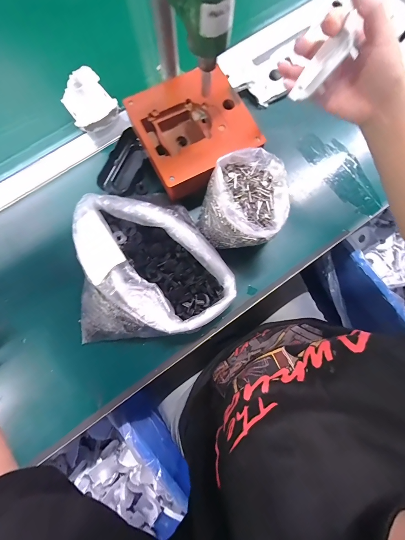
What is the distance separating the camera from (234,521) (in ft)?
0.552

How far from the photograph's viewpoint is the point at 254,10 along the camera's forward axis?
1.664 metres

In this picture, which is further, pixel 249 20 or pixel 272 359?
pixel 249 20

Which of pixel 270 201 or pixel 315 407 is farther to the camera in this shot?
pixel 270 201

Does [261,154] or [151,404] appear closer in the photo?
[261,154]

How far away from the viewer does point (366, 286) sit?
0.590 meters

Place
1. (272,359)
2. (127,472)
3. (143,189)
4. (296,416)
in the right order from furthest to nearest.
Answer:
(127,472) > (143,189) > (272,359) > (296,416)

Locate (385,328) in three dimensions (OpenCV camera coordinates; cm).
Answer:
(42.0, 13.3, 58.3)

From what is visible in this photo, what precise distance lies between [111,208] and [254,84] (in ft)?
1.046

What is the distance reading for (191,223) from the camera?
36.3 centimetres

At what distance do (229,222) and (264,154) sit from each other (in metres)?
0.104

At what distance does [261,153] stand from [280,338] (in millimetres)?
263

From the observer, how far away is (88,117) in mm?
394

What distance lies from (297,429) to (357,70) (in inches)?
13.63

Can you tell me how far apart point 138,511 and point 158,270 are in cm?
73.0

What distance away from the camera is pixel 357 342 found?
239 millimetres

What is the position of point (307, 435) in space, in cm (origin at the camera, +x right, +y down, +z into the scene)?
(8.2, 13.0, 20.0)

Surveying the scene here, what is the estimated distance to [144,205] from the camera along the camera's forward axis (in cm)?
33.0

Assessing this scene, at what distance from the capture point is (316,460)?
7.38 inches

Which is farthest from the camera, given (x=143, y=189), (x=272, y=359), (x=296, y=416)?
(x=143, y=189)

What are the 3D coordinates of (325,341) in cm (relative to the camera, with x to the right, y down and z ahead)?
(13.0, 7.5, 26.8)

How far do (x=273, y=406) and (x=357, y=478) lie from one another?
70 millimetres

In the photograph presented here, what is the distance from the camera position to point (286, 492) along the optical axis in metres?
0.177
